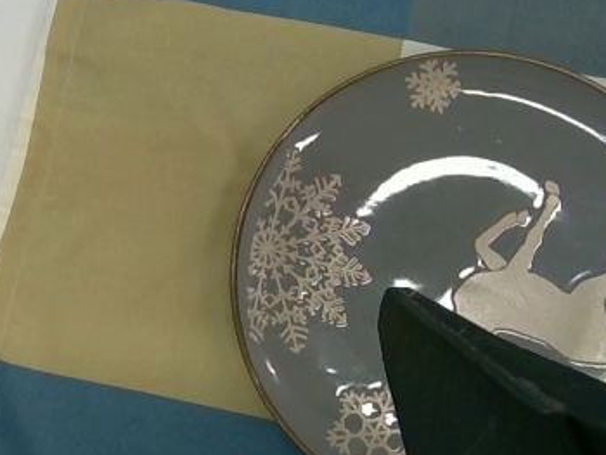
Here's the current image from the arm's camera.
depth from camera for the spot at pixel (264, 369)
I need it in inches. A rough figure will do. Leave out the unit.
12
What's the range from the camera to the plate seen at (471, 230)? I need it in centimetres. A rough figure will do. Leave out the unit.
33
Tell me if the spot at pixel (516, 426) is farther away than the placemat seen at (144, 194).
No
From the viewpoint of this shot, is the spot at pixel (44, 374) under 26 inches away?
Yes
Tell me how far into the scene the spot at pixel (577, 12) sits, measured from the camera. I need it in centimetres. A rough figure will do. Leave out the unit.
36
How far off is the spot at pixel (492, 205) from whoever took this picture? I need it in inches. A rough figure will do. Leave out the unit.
13
